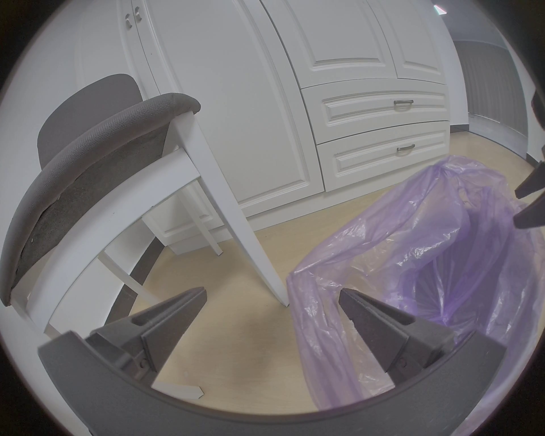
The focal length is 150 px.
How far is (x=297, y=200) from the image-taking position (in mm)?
562

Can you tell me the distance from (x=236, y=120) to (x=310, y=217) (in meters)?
0.44

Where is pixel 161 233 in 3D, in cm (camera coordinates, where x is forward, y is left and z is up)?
(59.6, 52.7, -7.0)

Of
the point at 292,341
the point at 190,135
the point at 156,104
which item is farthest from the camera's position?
the point at 292,341

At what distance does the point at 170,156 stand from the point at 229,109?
1.152 feet

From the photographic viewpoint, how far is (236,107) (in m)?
0.36

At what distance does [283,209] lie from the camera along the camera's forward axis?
0.58 metres

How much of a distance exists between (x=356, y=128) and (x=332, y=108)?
4.36 inches

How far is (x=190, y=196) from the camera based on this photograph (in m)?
0.51

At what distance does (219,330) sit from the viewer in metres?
0.33

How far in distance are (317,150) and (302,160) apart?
6.0 cm

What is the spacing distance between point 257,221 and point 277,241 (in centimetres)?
12.5

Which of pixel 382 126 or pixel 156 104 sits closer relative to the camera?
pixel 156 104

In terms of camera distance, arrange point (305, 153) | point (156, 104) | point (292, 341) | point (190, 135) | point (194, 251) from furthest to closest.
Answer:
point (194, 251)
point (305, 153)
point (292, 341)
point (190, 135)
point (156, 104)

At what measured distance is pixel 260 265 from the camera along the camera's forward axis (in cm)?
23.9

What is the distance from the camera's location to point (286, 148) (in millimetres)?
443

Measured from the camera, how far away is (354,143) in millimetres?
437

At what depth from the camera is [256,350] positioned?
267mm

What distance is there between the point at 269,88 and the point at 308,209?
1.478ft

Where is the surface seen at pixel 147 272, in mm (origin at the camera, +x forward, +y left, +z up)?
(642, 703, -307)

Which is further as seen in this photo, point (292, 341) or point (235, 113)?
point (235, 113)

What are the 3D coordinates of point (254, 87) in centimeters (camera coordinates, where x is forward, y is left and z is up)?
(33.5, 5.0, 37.6)

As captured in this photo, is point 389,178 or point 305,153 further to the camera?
point 389,178
